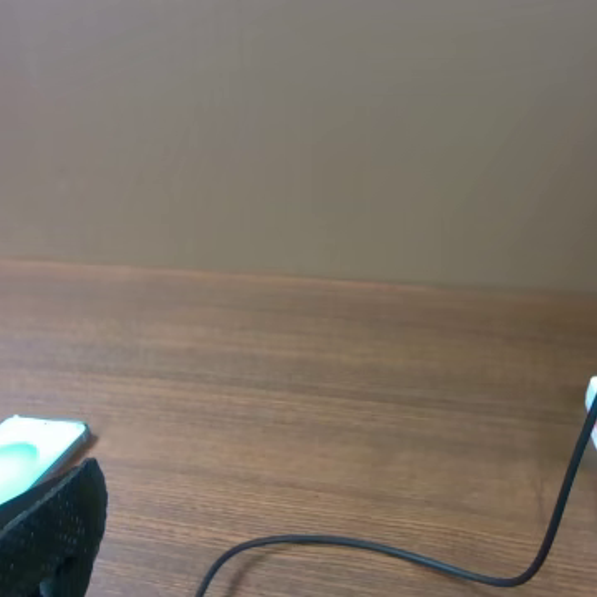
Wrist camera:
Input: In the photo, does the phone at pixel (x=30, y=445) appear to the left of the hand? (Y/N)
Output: Y
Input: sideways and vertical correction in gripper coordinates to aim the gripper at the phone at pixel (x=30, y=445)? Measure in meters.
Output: left: 0.232 m, down: 0.174 m
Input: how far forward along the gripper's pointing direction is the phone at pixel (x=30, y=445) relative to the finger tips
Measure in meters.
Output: 0.218 m
